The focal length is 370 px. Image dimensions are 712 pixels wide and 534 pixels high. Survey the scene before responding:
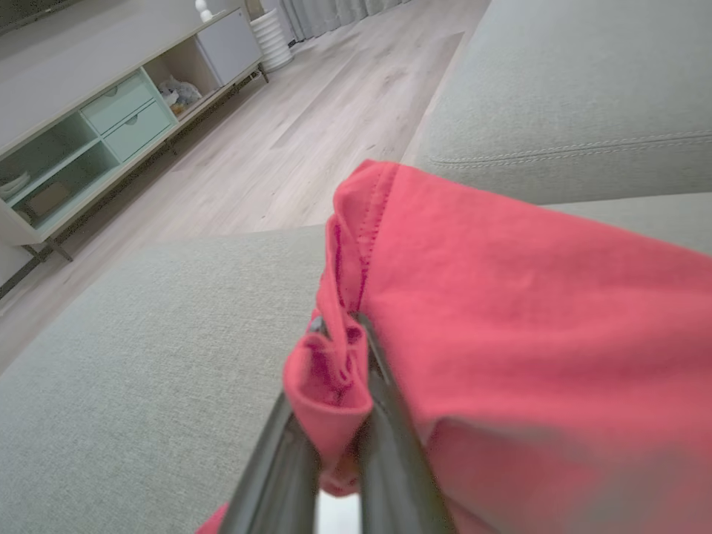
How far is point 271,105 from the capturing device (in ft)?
7.346

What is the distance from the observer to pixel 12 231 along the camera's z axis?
1528 mm

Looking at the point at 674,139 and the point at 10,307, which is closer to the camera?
the point at 674,139

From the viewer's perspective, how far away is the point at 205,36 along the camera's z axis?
7.382ft

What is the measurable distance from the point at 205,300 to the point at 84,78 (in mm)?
2387

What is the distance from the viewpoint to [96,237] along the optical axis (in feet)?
5.649

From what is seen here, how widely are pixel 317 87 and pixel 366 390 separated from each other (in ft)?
7.653

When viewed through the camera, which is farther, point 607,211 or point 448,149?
point 448,149

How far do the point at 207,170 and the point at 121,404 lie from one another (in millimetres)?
1775

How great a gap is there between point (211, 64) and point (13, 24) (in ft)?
3.215

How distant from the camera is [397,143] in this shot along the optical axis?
1.265 meters

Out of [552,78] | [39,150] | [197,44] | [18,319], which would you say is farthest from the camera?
[197,44]

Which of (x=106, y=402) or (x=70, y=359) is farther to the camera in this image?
(x=70, y=359)

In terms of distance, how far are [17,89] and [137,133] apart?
22.30 inches

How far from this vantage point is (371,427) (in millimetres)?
67

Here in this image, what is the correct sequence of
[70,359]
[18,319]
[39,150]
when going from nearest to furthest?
[70,359]
[18,319]
[39,150]

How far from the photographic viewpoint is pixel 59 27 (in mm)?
1848

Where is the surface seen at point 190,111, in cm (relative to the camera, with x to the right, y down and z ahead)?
(-98.1, -92.2, 217.9)

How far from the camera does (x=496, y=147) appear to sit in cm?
39.2

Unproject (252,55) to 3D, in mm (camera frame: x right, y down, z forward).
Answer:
(-717, -1456, 2584)

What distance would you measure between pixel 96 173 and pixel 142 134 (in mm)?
318

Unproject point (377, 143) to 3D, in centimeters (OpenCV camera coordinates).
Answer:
(7.4, -42.9, 131.6)

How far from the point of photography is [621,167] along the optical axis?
1.113 ft
